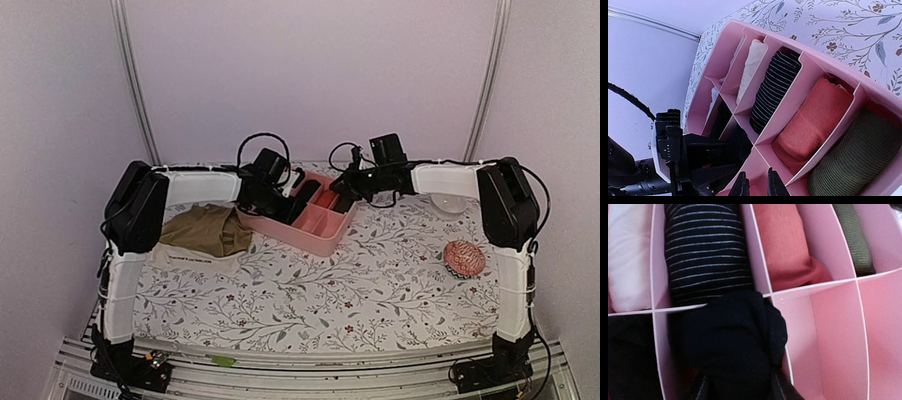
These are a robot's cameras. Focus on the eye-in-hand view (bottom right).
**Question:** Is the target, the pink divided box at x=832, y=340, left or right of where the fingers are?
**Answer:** right

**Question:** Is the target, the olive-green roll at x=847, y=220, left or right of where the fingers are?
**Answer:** right

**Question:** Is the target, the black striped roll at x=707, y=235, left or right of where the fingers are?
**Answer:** left

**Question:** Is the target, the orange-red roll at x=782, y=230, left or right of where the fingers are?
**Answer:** right

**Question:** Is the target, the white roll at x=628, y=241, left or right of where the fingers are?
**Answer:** left

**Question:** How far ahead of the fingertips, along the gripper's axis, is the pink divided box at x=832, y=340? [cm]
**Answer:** 2.9 cm

